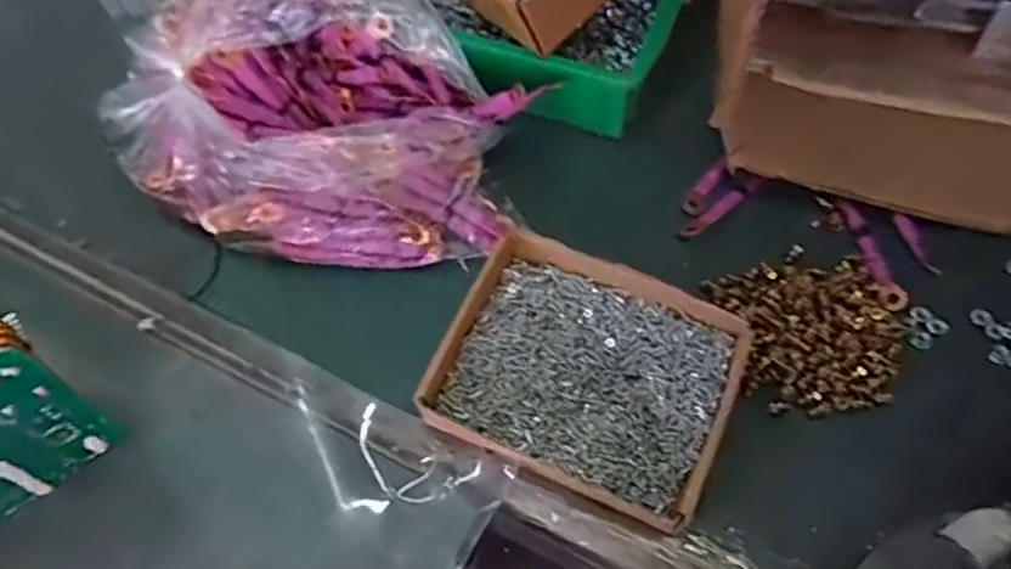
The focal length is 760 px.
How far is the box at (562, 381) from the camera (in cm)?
49.1
